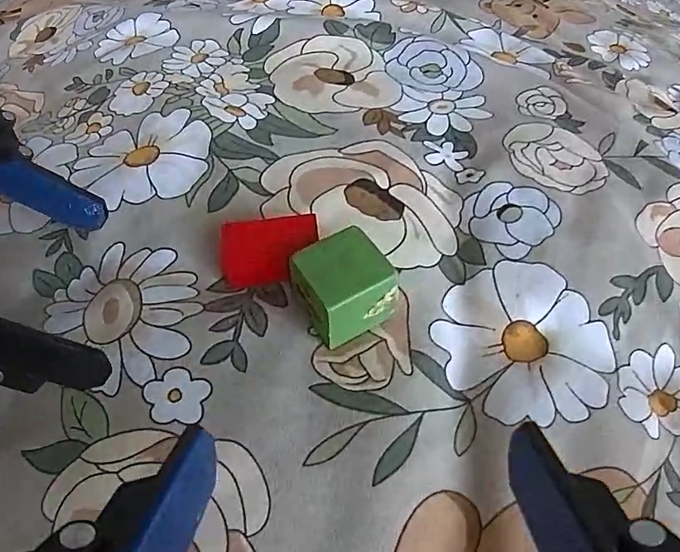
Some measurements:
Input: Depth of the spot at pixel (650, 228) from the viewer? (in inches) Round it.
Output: around 10 in
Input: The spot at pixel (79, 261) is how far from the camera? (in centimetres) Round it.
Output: around 21 cm
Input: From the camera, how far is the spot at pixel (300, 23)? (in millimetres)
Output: around 342 mm
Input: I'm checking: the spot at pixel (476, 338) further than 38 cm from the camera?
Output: no
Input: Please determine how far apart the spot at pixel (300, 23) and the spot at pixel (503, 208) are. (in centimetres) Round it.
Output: around 21 cm
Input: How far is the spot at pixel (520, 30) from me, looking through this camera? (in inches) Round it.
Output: around 16 in
